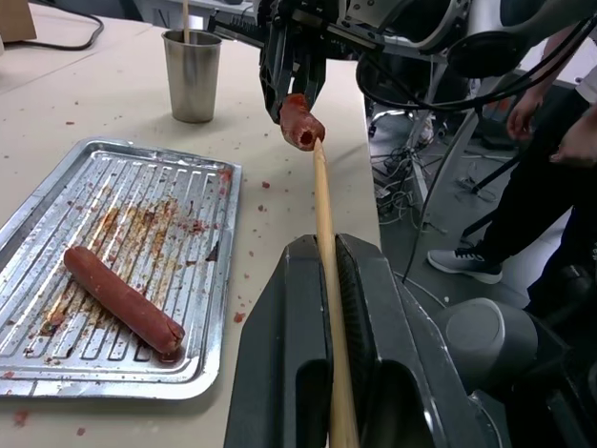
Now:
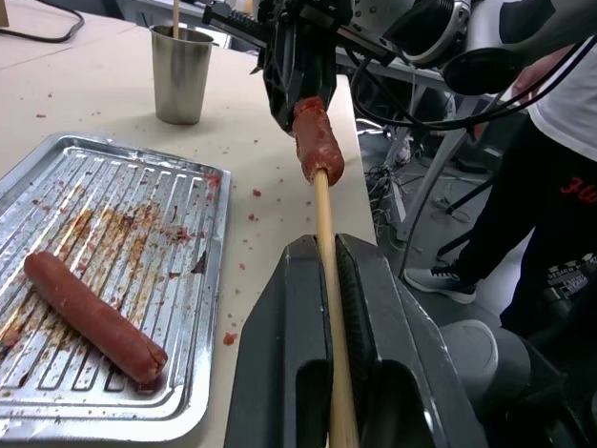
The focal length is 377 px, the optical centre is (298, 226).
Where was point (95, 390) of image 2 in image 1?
[127, 360]
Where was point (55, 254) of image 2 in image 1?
[89, 247]
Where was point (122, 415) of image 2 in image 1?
[149, 379]
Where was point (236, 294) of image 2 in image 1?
[246, 278]
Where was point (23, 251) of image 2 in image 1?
[62, 246]
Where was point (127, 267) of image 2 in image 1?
[150, 257]
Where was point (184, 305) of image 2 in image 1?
[199, 289]
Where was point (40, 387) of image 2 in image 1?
[83, 357]
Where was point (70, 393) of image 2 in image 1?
[106, 362]
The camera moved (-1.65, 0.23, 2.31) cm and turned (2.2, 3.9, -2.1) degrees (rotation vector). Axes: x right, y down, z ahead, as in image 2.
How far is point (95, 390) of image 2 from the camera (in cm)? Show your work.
Same point in image 1: (127, 360)
Lens distortion: small
Without the rotation = (127, 360) rotated by (-2.2, -3.9, 2.1) degrees = (87, 374)
Disparity in y = 374 − 390 = -16 px
Pixels from centre = 374 − 226 = 148 px
Depth = (focal length × move down − pixels from centre × move ahead) ÷ disparity = (377 × 0.23 − 148 × 2.31) ÷ (-16) = (86.71 − 341.88) ÷ (-16) = -255.17 ÷ (-16) = 15.9 cm
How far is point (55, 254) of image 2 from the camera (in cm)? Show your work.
Same point in image 1: (89, 247)
Lens distortion: small
Without the rotation = (89, 247) rotated by (-2.2, -3.9, 2.1) degrees = (53, 254)
Disparity in x = 53 − 55 = -2 px, too small to triangulate
Estimated depth ≈ 21.0 cm
